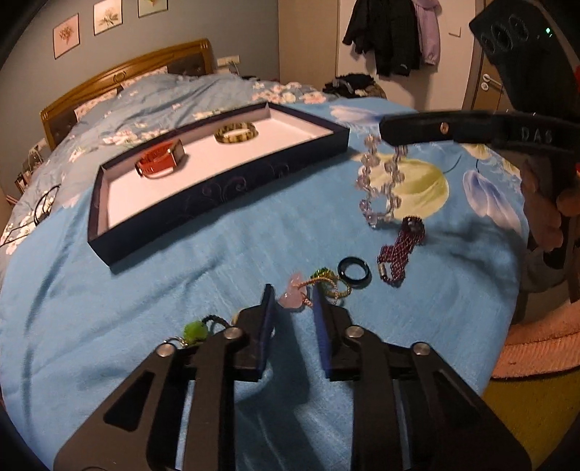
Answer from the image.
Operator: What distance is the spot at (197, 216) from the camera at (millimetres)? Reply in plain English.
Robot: It's about 184 millimetres away.
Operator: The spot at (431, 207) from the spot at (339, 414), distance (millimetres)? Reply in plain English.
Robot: Roughly 199 millimetres in a straight line.
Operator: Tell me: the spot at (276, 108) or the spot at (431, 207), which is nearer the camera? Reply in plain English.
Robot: Looks like the spot at (431, 207).
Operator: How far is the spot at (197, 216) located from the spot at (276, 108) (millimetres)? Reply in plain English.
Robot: My estimate is 254 millimetres.
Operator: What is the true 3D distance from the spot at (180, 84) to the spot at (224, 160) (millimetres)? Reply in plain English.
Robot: It comes to 1591 millimetres.
